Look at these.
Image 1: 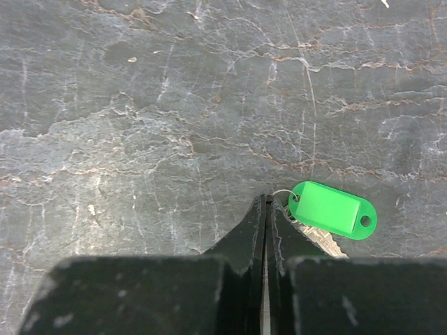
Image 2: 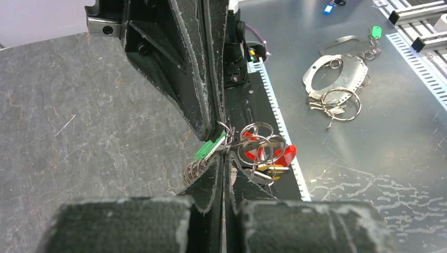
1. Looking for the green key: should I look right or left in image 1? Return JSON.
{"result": "right"}
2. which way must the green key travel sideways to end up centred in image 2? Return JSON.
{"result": "left"}
